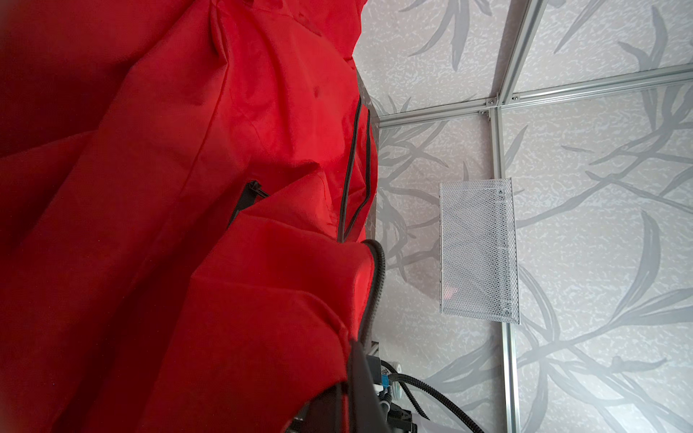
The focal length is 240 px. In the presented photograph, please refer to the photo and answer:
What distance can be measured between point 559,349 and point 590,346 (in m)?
0.07

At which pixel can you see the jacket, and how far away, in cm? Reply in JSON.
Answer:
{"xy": [188, 224], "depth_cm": 15.9}

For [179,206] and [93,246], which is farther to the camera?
[179,206]

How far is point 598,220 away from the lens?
0.65 meters

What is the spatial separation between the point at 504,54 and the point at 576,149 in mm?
338

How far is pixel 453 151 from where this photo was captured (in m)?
0.82

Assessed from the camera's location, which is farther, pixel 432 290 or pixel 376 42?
pixel 432 290

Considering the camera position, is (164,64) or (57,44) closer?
(57,44)

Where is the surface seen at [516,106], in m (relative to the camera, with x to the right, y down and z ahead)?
(0.538, -0.321, 0.763)

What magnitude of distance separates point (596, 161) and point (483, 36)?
1.503 ft

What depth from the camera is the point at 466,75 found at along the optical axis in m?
0.69

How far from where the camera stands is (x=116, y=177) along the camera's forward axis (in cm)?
12.3

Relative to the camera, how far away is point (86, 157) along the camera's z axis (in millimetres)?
119

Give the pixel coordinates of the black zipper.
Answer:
(378, 277)

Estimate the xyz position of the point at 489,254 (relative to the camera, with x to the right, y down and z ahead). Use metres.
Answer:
(0.418, 0.104, 0.704)

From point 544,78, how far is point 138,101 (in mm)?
920

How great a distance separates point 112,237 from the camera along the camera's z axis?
118 millimetres

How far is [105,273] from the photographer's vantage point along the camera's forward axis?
0.12 m

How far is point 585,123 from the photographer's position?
69.4 centimetres
